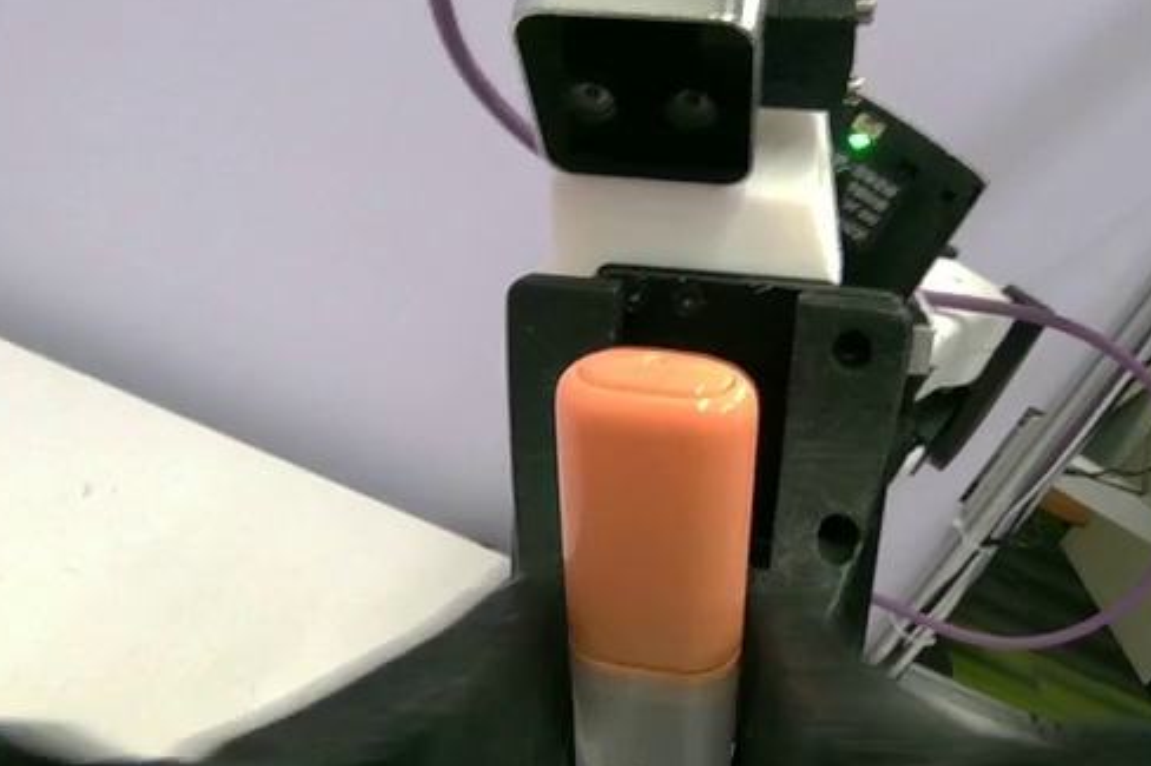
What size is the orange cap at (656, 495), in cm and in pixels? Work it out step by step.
Real size ≈ 3.9 cm
Edge pixels: (656, 350), (656, 670)
Size in pixels = 670 − 350 = 320 px
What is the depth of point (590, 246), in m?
0.19
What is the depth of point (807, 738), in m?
0.08
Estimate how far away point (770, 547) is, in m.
0.17
